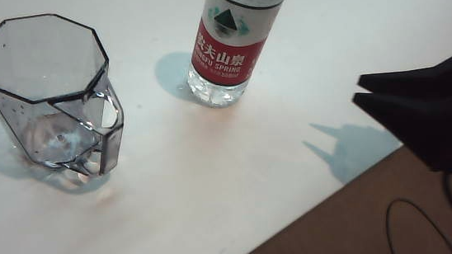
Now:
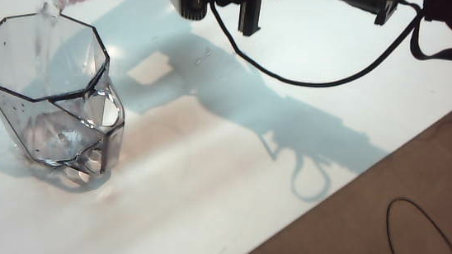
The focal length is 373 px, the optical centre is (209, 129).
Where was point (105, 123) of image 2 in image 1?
[104, 124]
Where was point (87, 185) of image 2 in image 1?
[86, 187]
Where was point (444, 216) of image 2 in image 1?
[444, 216]
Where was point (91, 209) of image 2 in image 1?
[90, 211]
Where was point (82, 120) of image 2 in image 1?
[81, 122]
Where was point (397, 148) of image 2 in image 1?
[397, 147]
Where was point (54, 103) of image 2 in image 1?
[54, 105]
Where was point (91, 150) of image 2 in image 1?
[91, 152]
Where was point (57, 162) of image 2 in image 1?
[56, 164]
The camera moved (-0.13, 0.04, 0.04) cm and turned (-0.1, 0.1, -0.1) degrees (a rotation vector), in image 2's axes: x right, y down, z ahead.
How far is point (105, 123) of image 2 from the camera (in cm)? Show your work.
In image 1: (104, 124)
Lens distortion: small
With the camera's turn undone = (104, 124) rotated by (0.1, -0.1, 0.1) degrees = (103, 123)
Shift in x = 103 - 105 = -2 px, too small to triangulate
Estimated depth ≈ 24.6 cm
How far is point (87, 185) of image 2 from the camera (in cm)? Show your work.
In image 1: (86, 187)
Lens distortion: small
With the camera's turn undone = (86, 187) rotated by (0.1, -0.1, 0.1) degrees = (85, 186)
Shift in x = 85 - 87 = -2 px, too small to triangulate
Estimated depth ≈ 30.7 cm
